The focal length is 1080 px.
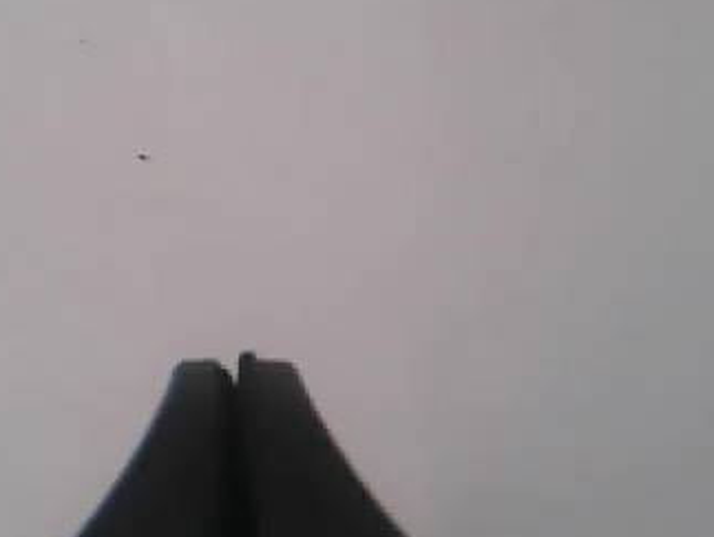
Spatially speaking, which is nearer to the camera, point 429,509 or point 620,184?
point 429,509

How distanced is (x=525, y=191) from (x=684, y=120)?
1.89 inches

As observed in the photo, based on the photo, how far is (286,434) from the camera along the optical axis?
0.324ft

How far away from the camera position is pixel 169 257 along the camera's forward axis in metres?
0.263

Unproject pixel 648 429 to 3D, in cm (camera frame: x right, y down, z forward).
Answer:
(5.9, 3.3, 24.2)

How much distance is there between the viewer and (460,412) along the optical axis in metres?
0.243

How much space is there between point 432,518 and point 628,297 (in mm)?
71

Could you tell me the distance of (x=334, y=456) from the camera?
9.7 centimetres

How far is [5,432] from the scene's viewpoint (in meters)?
0.236

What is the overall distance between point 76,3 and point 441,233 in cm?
13.5

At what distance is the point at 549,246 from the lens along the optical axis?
268mm

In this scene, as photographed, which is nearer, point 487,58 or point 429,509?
point 429,509

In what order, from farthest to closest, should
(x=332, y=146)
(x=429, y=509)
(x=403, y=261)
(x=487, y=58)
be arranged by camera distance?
(x=487, y=58), (x=332, y=146), (x=403, y=261), (x=429, y=509)

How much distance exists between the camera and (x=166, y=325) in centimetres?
25.2

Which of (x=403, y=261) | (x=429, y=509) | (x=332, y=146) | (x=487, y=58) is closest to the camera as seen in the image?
(x=429, y=509)

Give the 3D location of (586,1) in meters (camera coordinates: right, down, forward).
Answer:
(0.066, -0.077, 0.319)

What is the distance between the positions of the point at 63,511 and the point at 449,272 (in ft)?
0.337

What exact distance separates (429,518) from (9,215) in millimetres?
126

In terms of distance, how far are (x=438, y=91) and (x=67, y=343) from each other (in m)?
0.121

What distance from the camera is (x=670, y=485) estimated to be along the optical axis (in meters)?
0.236

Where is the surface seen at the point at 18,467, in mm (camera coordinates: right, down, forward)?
(-72, 42, 231)

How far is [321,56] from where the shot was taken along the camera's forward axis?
0.305 metres

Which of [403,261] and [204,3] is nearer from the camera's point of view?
[403,261]
